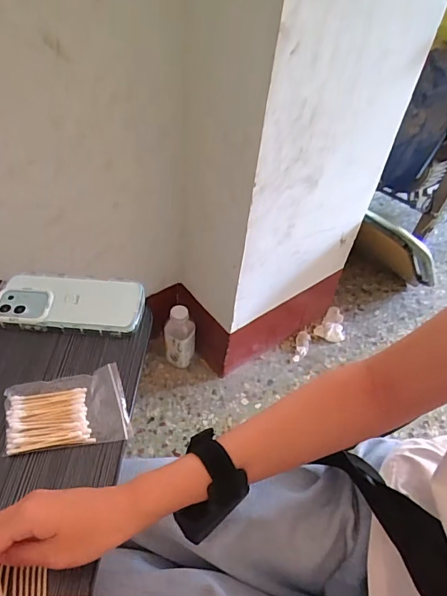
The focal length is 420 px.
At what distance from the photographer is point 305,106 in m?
0.64

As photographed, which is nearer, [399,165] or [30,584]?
[30,584]

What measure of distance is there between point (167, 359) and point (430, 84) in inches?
34.04

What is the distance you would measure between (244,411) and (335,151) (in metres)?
0.55

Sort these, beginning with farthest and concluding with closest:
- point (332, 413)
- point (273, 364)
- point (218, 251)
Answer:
point (273, 364)
point (218, 251)
point (332, 413)

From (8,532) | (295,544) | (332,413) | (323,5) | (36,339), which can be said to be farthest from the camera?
(323,5)

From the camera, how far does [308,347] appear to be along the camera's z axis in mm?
1081

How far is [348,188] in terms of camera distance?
851mm

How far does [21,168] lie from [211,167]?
0.28 meters

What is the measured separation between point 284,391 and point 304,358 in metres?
0.11

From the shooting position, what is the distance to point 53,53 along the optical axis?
1.777 ft

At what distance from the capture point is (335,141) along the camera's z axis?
74.0 cm

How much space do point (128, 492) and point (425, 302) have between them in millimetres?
1112

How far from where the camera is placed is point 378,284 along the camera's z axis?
124.8 cm

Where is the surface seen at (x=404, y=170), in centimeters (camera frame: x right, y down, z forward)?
(45.1, -30.4, 119.2)

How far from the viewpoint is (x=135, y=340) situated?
465 millimetres

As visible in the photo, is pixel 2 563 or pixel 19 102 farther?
pixel 19 102

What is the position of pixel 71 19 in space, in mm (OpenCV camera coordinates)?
(-188, -328, 560)

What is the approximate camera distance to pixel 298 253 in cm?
86.7

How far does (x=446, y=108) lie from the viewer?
1.13 meters

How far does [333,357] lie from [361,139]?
50.0cm

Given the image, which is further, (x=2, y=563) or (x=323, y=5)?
(x=323, y=5)

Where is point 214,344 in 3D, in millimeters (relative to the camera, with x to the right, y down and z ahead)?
(-23, 111, 950)
